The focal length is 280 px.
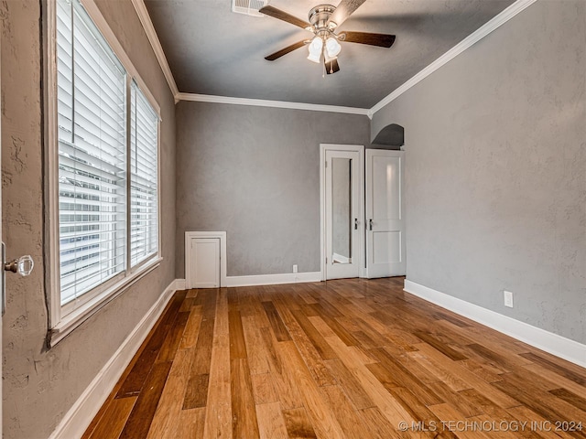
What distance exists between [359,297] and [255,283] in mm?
1577

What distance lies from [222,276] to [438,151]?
336 cm

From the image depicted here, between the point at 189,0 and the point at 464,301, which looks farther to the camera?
the point at 464,301

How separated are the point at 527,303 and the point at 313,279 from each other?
2.74 meters

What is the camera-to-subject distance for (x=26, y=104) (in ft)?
3.47

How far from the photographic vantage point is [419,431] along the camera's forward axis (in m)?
1.44

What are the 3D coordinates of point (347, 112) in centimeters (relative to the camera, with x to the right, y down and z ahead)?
(90, -179, 472)

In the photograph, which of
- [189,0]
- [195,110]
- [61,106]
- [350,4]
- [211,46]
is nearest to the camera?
[61,106]

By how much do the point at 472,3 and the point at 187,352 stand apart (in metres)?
3.71

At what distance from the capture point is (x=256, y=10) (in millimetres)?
2420

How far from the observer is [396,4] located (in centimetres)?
237

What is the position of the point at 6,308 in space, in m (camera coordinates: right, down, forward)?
(-0.95, 0.30, 0.95)

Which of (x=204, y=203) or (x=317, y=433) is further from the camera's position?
(x=204, y=203)

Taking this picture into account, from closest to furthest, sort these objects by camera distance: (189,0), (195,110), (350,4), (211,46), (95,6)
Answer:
(95,6), (350,4), (189,0), (211,46), (195,110)

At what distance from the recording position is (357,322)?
113 inches

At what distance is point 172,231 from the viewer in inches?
155

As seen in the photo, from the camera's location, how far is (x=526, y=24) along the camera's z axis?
2361mm

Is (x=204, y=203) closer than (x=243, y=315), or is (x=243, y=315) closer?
(x=243, y=315)

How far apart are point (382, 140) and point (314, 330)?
345 centimetres

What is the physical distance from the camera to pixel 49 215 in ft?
3.86

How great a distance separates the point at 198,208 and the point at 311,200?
5.75 feet

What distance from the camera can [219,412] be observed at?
5.19 feet

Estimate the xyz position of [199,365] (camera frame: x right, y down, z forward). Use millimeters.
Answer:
(-684, 1064, 2072)
